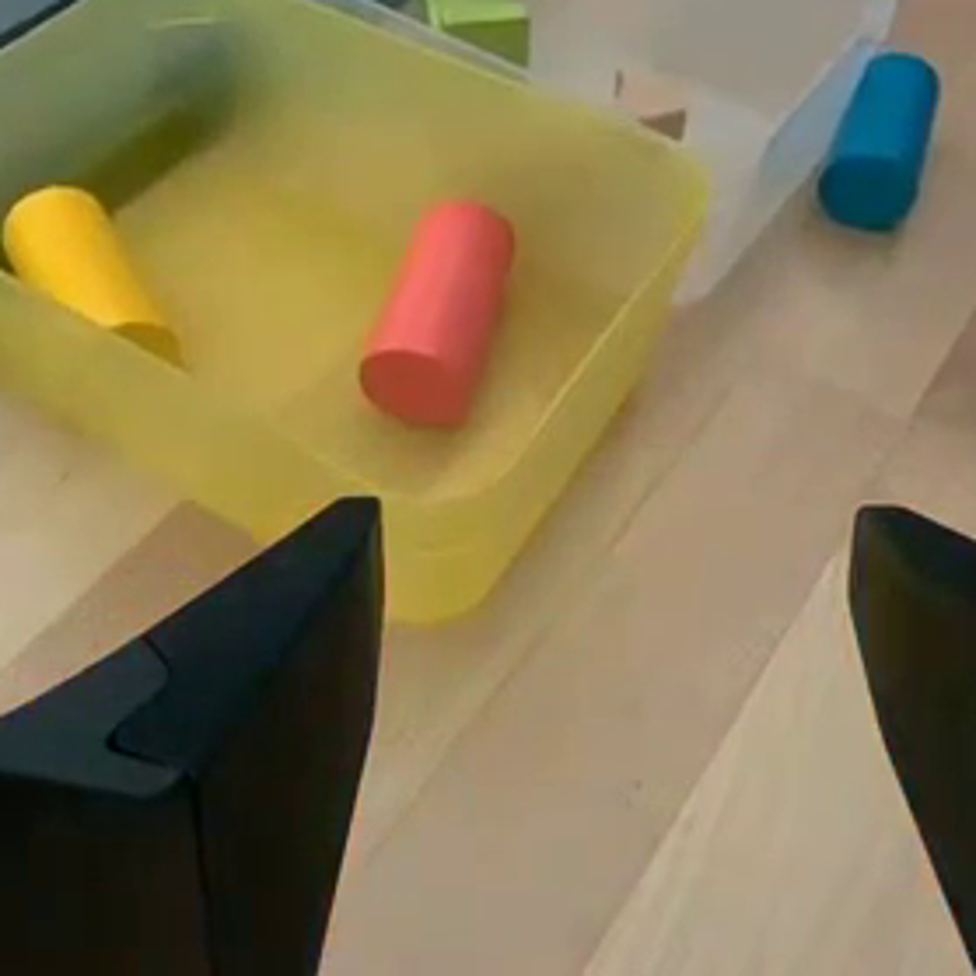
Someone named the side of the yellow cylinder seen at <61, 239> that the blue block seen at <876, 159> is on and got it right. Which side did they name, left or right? right
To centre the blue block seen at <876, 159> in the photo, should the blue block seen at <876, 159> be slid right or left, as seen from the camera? left
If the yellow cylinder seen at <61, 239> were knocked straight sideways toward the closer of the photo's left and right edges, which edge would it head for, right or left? left
